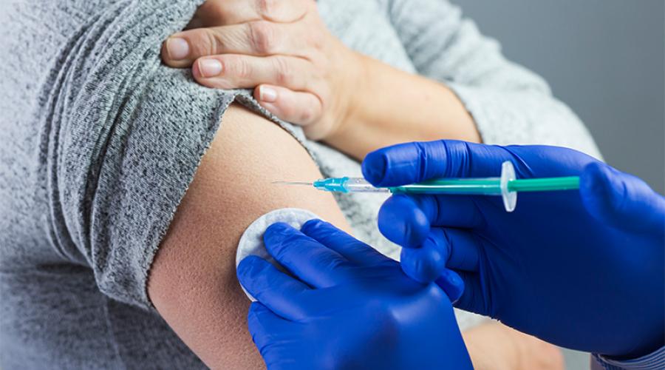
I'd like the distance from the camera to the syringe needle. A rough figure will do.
The camera is 55 cm from the syringe needle.
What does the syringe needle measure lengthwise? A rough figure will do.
2 cm or so.
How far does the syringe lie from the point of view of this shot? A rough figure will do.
Approximately 49 cm.
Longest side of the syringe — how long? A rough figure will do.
It measures roughly 14 cm.
